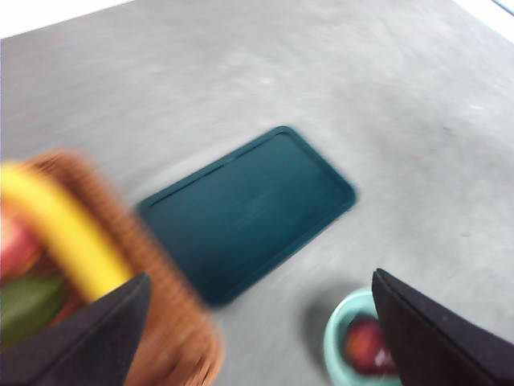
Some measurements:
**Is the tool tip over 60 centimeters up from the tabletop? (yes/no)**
No

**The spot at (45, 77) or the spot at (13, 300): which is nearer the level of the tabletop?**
The spot at (45, 77) is lower.

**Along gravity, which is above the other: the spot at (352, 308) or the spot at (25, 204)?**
It's the spot at (25, 204).

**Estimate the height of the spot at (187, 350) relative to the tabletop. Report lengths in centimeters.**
Its height is 3.6 centimeters.

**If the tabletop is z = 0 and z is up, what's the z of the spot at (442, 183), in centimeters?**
It's 0.0 centimeters up.

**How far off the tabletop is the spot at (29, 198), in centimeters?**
It's 7.0 centimeters up.

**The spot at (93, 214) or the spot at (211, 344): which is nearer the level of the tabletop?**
The spot at (93, 214) is lower.

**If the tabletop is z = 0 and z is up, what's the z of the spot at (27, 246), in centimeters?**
Its height is 5.4 centimeters.

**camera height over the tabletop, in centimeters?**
The camera is at 41.4 centimeters.

